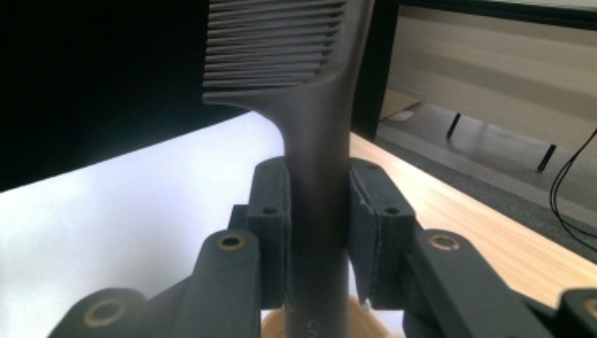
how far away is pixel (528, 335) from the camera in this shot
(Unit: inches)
1.9 in.
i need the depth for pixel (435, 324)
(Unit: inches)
2.5 in.
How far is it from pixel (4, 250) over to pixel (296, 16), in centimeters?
39.7 cm.
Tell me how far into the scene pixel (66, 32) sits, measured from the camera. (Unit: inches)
22.6 in.
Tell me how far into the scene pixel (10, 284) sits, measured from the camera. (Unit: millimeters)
298 mm.
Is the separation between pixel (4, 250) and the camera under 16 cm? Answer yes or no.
No.
